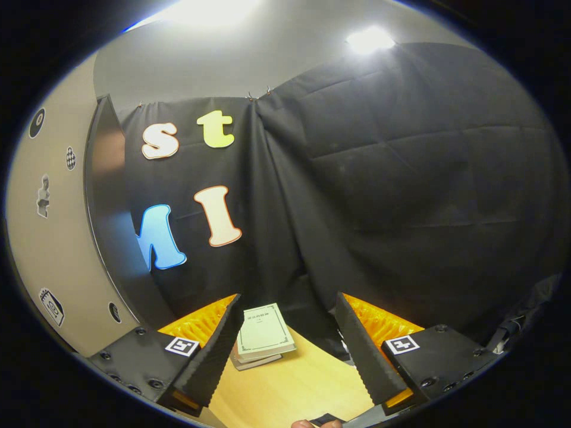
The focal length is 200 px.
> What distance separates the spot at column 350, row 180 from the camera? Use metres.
Around 0.681 metres.
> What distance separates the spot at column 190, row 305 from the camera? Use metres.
Around 0.691 metres.
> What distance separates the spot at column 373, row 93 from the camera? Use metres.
Around 0.527 metres.
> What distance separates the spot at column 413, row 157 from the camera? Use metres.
Around 0.497 metres.
